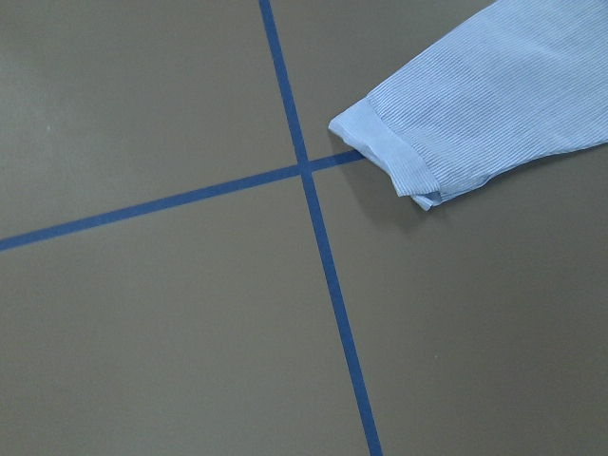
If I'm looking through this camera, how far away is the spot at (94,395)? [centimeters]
approx. 37.1 centimeters
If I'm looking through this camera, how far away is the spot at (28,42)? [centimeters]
approx. 41.3 centimeters
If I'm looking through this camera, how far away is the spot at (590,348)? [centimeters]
approx. 36.2 centimeters
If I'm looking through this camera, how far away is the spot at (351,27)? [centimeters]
approx. 40.4 centimeters
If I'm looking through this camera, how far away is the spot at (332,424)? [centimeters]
approx. 36.2 centimeters
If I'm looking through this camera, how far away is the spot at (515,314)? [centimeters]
approx. 36.7 centimeters
